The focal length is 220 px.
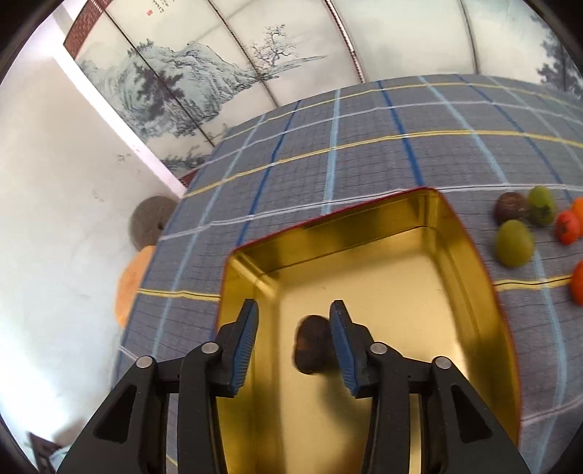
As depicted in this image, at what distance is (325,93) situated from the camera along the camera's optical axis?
44.8 centimetres

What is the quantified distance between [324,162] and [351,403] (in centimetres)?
27.0

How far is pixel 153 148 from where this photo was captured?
4.132ft

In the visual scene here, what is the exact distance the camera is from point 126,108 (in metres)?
0.945

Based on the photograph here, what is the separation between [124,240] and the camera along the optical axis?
46.98 inches

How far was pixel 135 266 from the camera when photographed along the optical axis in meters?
0.743

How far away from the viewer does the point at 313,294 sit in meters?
0.182

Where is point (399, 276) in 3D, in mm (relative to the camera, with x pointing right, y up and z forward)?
(82, -23, 157)

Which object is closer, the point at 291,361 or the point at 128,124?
the point at 291,361

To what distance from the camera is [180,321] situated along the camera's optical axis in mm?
234

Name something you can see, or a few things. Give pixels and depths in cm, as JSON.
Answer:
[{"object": "grey round cushion", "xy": [149, 222], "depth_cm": 130.6}, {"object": "orange round seat", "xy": [129, 284], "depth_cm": 68.5}, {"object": "gold tin", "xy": [470, 263], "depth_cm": 10.5}, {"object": "dark brown wrinkled fruit", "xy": [313, 345], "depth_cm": 12.8}]

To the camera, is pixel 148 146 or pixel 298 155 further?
pixel 148 146

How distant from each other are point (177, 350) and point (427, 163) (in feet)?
1.154

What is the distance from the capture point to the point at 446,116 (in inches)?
9.22

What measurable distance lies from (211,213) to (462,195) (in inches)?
13.14

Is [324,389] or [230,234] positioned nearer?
[324,389]

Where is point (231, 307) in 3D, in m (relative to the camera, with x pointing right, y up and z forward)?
(-0.047, -0.047, 0.165)

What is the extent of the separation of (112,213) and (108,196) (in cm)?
11.7
